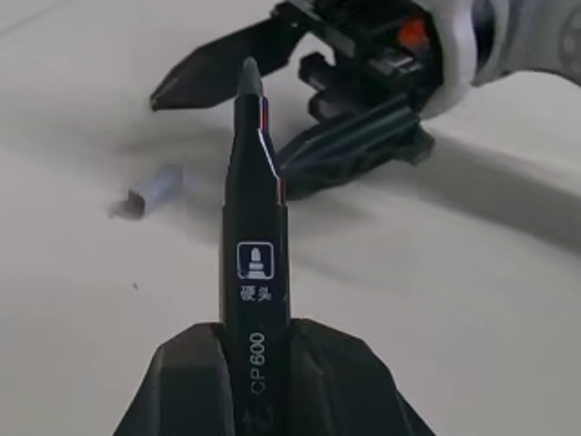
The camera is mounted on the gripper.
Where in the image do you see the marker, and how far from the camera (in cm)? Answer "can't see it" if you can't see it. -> (254, 216), 10 cm
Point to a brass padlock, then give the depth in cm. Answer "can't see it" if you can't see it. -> can't see it
